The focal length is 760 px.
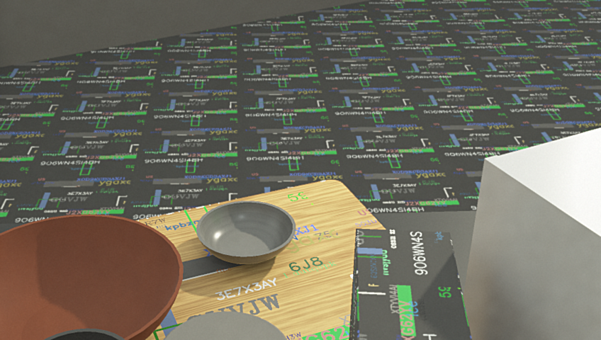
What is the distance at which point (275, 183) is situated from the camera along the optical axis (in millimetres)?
2566

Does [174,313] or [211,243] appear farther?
[211,243]

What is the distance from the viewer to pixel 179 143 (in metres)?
2.80

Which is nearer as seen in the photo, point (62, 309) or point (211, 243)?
point (62, 309)

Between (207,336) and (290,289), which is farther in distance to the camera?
(290,289)

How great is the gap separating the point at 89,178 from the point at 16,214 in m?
0.29

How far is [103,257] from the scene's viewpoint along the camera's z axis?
68.0cm

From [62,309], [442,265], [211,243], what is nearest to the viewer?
[442,265]

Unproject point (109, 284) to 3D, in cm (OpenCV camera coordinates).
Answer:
(-16.8, 10.0, 66.9)

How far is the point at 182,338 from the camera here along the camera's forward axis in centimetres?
40.5

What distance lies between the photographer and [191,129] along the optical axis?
2.90m

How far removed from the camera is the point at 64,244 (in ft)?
2.23

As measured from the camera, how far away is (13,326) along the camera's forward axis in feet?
2.05

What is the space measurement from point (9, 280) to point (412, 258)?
1.240 feet

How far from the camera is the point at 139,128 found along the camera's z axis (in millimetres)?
2901

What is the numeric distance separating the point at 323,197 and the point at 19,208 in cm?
183.3

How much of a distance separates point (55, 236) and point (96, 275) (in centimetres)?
5.0

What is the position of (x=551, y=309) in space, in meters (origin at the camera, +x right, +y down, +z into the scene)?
(0.142, 0.079, 0.434)

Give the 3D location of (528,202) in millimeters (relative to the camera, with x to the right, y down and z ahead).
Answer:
(129, 18, 431)

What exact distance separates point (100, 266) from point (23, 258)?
0.07m

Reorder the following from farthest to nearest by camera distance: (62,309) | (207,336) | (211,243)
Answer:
(211,243), (62,309), (207,336)

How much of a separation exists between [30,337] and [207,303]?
5.76 inches

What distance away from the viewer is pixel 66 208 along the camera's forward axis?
94.81 inches
